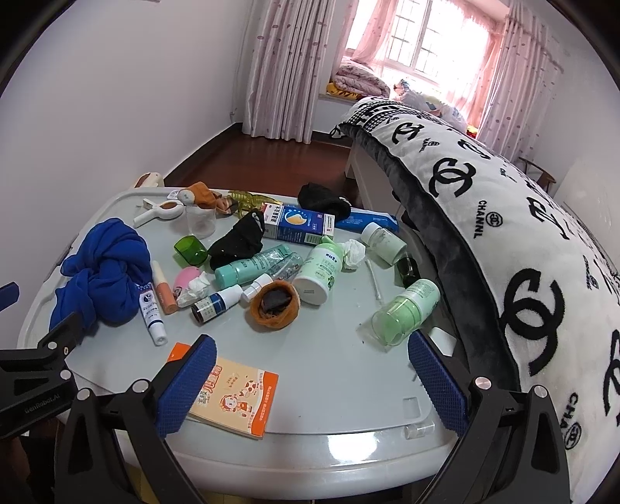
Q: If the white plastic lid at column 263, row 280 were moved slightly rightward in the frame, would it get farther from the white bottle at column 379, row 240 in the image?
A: no
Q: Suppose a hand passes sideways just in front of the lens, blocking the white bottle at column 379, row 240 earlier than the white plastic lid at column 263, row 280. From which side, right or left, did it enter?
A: right
